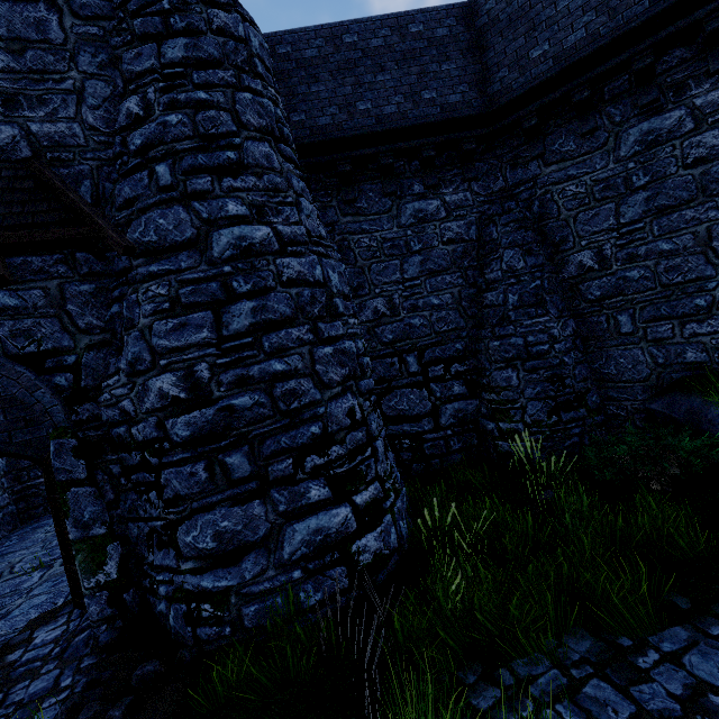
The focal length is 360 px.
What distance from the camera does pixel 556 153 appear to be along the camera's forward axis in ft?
26.4

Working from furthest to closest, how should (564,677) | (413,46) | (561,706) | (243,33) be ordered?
(413,46)
(243,33)
(564,677)
(561,706)

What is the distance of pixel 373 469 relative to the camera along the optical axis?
5.58 m

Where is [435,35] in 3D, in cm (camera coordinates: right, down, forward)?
(173, -738, 819)

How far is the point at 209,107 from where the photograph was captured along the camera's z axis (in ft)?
17.5

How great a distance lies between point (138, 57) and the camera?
530 centimetres

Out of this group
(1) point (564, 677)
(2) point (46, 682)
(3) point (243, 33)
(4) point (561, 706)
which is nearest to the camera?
(4) point (561, 706)

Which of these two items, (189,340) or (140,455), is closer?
(189,340)

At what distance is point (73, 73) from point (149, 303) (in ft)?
12.2

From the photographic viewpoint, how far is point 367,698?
3352mm

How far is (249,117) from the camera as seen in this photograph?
18.2 feet

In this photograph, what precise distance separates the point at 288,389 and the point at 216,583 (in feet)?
8.46

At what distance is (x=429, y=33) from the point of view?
8.18 m

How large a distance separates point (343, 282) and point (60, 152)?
443cm

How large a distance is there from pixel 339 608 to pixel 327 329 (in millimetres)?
3735

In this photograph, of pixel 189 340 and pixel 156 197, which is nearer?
pixel 189 340

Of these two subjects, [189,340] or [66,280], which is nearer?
[189,340]

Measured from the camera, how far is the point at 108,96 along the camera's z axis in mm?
5344

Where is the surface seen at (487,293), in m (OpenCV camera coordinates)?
(3.03, -1.56, 8.55)

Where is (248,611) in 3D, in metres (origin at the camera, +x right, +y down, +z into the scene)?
(-1.38, 3.14, 4.47)

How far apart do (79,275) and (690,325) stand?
10.7 m

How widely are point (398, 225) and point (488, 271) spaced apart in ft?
7.98

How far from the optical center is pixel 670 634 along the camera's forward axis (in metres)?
3.42
